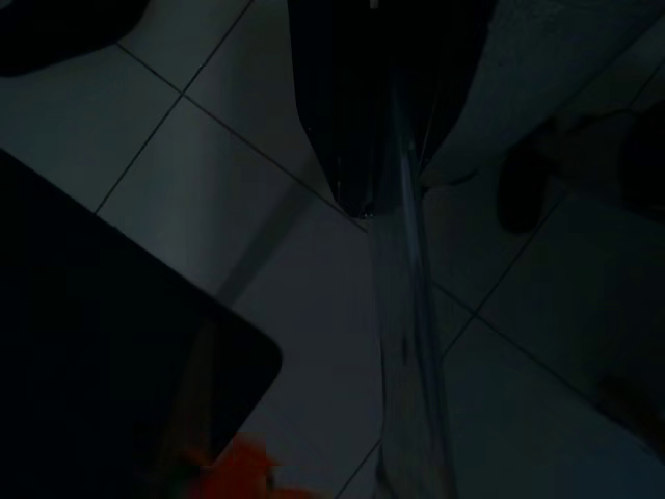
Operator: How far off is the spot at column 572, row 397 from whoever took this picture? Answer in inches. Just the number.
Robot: 28.2
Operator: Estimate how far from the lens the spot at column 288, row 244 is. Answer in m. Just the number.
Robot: 0.695
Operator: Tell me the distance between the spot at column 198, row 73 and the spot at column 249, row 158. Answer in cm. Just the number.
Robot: 16.2
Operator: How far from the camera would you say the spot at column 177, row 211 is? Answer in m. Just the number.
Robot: 0.694
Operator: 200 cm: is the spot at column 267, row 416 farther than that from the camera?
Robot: nope
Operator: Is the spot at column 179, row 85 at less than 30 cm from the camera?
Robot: nope
